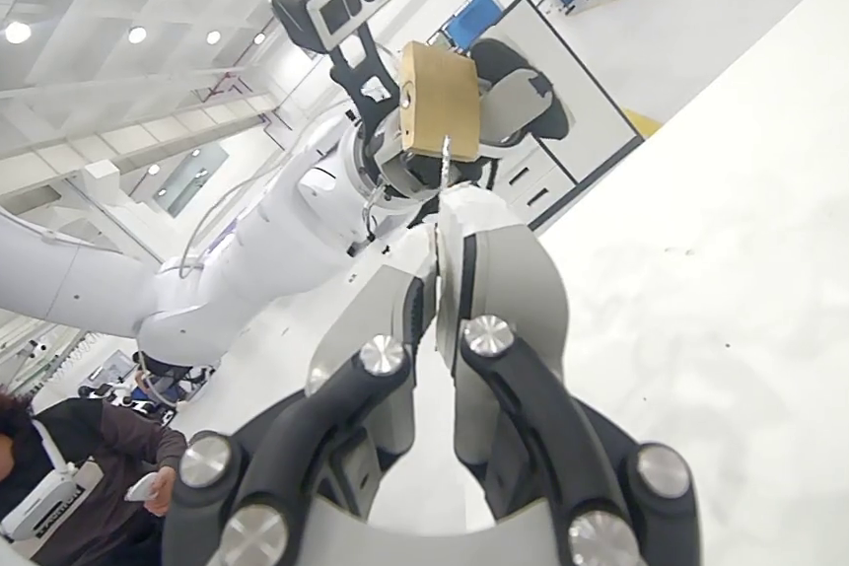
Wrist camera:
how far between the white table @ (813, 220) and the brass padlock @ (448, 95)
Around 249mm
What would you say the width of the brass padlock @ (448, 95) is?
Around 43mm
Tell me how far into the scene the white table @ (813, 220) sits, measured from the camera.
Around 295mm
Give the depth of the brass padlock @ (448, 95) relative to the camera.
Around 254mm
